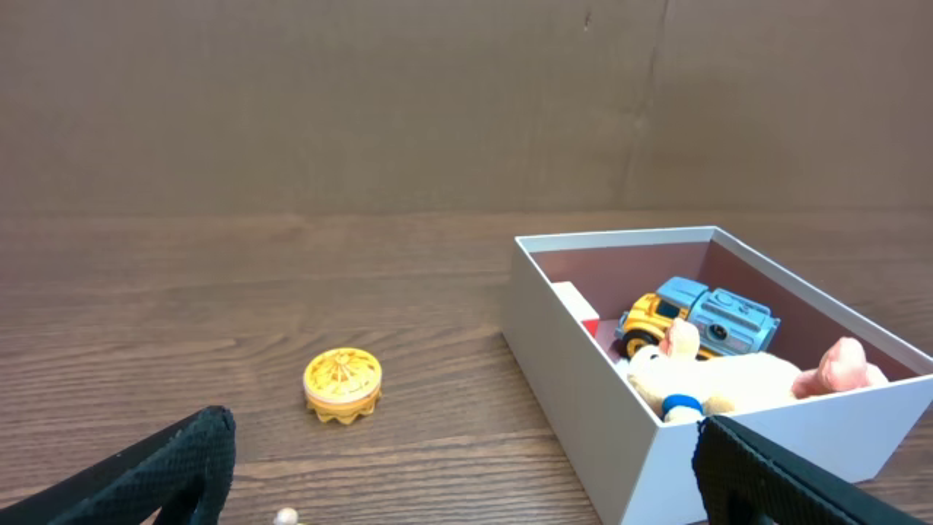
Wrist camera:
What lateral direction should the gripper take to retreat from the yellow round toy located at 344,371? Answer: right
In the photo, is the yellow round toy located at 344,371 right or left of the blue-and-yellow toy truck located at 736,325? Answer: left
